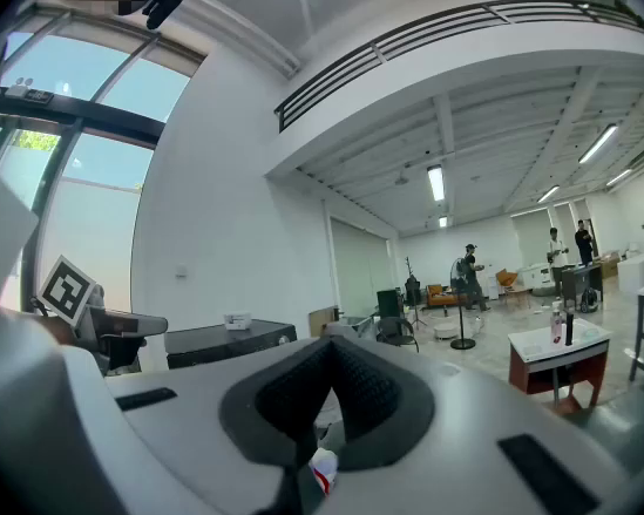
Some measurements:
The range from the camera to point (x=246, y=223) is 1.80m.
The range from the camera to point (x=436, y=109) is 1.30m.
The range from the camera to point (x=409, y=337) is 2.43m.
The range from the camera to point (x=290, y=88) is 2.60m.
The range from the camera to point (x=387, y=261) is 5.65m.
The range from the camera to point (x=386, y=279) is 5.35m.
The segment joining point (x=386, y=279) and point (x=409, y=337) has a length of 3.04m.
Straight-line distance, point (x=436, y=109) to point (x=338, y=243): 2.67m.
